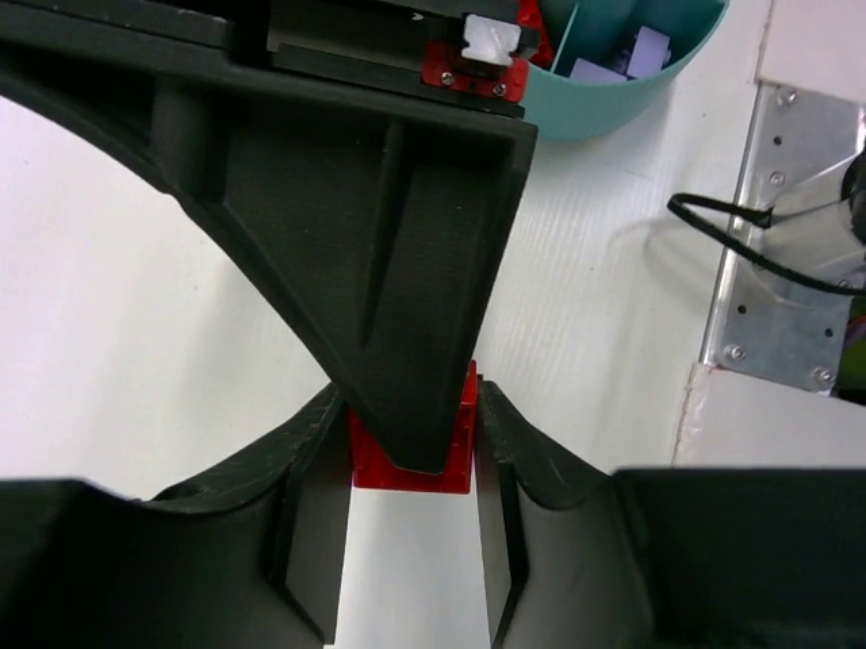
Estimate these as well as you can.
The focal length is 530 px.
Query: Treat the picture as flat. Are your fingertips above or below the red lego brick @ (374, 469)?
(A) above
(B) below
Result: A
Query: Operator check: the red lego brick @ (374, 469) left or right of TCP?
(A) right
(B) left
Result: B
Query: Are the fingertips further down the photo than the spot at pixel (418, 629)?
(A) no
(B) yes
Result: A
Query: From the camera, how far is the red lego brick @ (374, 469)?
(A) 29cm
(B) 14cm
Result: B
